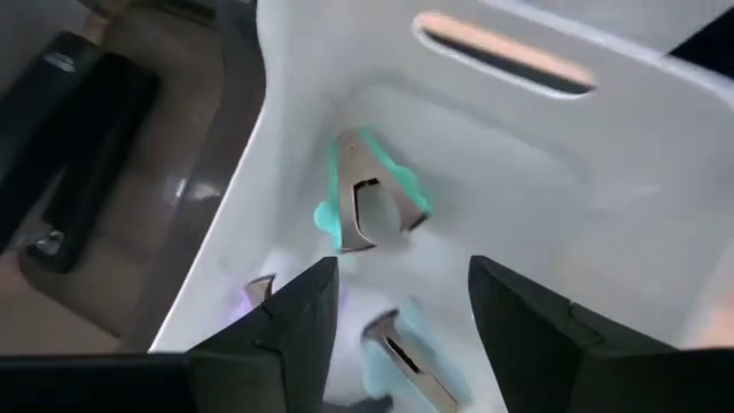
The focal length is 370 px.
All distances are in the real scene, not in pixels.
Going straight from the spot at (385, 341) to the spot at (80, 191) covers 7 inches.
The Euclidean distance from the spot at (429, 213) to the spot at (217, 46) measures 6 inches.
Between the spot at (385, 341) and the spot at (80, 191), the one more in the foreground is the spot at (385, 341).
